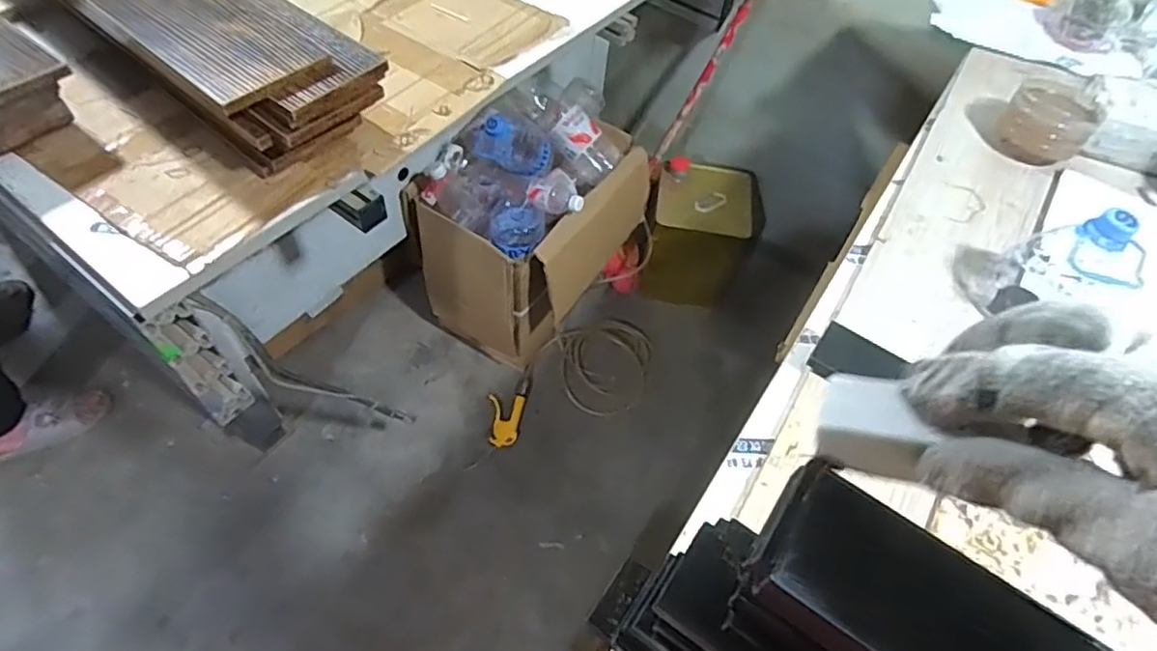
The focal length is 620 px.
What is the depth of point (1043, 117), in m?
0.766
